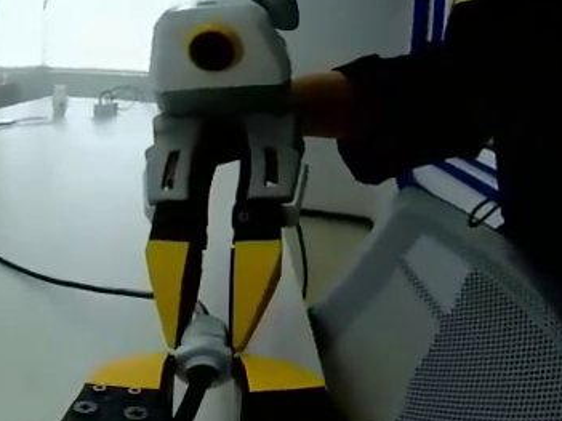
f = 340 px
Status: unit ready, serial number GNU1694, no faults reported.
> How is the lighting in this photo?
Dim, with a bright window behind
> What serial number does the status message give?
The serial number is GNU1694.
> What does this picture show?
Two grippers with yellow and black fingers meet at a pale grey fitting on a black cable, beside a white table and a grey mesh chair.
> From the camera's point of view, how much farther is the spot at pixel <120, 63> than the gland near <200, 344>? No need to be exact. Reply in plain English.
That's about 192 centimetres.
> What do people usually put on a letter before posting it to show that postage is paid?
A stamp
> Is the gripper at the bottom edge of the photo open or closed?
It looks closed on the part between its jaws.
